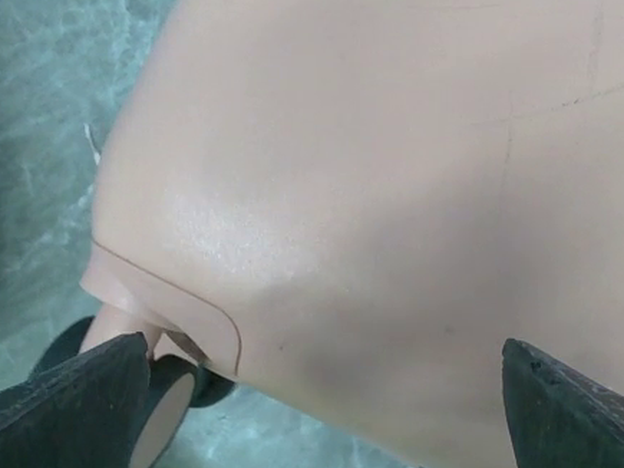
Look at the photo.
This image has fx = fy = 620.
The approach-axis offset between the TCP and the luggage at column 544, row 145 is 77 mm.
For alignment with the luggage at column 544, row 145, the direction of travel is right.
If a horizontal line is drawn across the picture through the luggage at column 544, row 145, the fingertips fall below it.
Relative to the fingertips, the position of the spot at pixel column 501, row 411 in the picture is lower.
